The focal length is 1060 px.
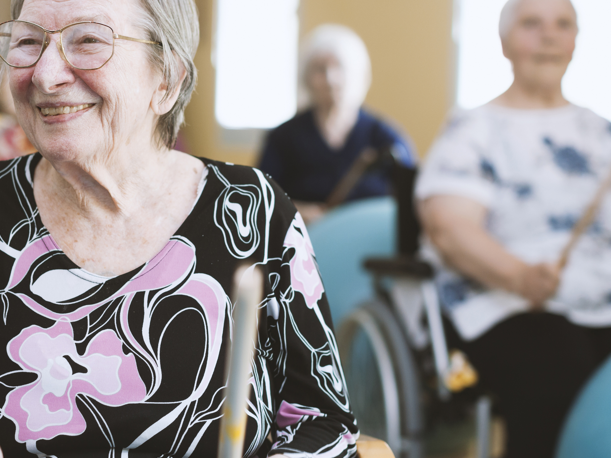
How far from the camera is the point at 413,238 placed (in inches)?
104

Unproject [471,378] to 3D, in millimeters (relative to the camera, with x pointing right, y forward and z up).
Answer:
(367, 2393, -332)

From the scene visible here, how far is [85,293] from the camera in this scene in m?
1.10

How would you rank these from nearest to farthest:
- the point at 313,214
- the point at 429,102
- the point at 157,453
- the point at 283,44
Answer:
the point at 157,453 → the point at 313,214 → the point at 429,102 → the point at 283,44

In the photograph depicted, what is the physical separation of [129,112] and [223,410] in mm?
488

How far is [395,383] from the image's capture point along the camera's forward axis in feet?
8.07

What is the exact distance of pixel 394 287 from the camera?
2.60 metres

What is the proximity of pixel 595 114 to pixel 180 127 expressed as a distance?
1.20 metres

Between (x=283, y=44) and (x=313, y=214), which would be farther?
(x=283, y=44)

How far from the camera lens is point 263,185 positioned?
4.04 ft

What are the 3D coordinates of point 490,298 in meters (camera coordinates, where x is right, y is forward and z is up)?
(0.39, 2.26, -0.15)

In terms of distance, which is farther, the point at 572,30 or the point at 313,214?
the point at 313,214

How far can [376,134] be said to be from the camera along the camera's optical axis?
12.5ft

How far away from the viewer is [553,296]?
86.8 inches

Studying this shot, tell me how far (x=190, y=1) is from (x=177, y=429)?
483mm

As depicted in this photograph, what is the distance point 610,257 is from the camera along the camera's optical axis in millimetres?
2235

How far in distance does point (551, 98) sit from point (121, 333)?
1.33 metres

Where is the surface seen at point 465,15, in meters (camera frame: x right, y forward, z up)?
(0.62, 4.17, 0.83)

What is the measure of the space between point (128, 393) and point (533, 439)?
124 cm

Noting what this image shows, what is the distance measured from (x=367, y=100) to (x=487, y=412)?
2.76 meters

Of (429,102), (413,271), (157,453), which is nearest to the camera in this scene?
(157,453)

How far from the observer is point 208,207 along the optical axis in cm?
119

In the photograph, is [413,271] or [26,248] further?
[413,271]
